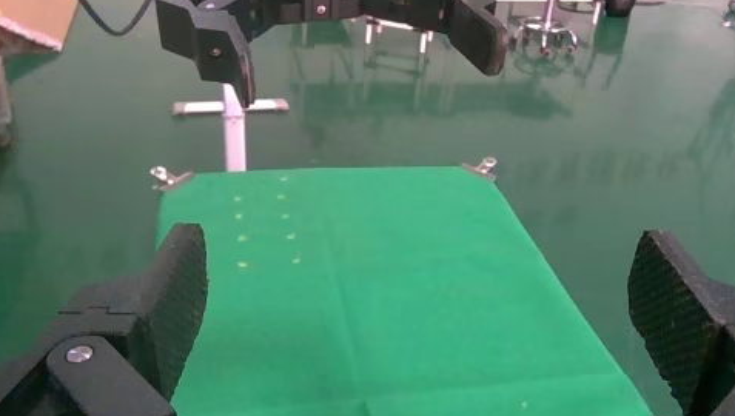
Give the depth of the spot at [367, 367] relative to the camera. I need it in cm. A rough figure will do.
Estimated at 80 cm.

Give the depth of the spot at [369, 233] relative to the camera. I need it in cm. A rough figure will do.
Estimated at 103 cm.

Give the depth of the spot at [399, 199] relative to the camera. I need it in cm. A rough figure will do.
Estimated at 111 cm.

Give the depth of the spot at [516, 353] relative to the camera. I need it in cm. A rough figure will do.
Estimated at 82 cm.

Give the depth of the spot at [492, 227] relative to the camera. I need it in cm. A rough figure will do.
Estimated at 104 cm.

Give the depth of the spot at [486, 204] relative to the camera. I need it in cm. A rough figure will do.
Estimated at 109 cm.

